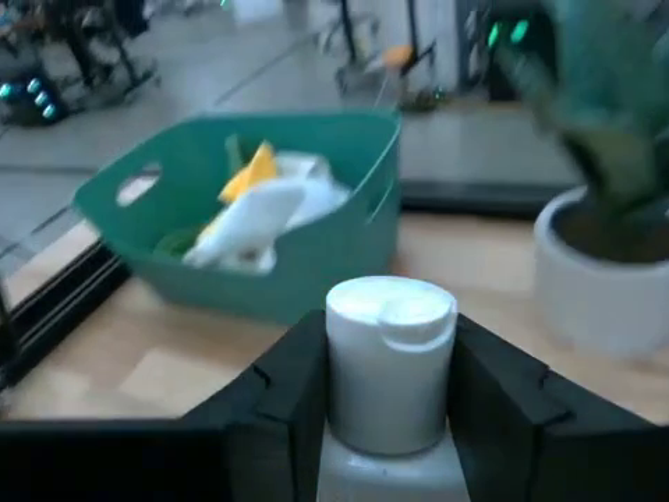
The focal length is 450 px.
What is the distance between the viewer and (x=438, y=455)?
0.090m

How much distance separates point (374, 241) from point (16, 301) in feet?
1.336

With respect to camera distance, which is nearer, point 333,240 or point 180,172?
point 333,240

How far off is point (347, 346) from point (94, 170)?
353.7 centimetres

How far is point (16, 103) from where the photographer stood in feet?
13.722

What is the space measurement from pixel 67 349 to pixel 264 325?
0.198 metres

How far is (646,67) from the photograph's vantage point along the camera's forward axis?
207 mm

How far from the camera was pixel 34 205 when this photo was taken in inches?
115.10

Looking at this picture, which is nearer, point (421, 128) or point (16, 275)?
point (16, 275)

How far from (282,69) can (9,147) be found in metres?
2.505

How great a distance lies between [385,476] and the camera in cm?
8.8

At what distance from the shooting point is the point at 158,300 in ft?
1.515

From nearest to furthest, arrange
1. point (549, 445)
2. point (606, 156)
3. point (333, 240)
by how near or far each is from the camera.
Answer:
point (549, 445) < point (606, 156) < point (333, 240)

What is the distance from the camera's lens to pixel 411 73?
3.229 meters

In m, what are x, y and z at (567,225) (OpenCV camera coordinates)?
(0.159, -0.017, 0.303)

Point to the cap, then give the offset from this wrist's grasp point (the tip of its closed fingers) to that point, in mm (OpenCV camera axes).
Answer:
(385,412), offset (-3, 11, -23)

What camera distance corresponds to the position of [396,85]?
307.6 cm

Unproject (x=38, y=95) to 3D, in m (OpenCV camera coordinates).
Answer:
(-2.683, -1.409, 4.131)
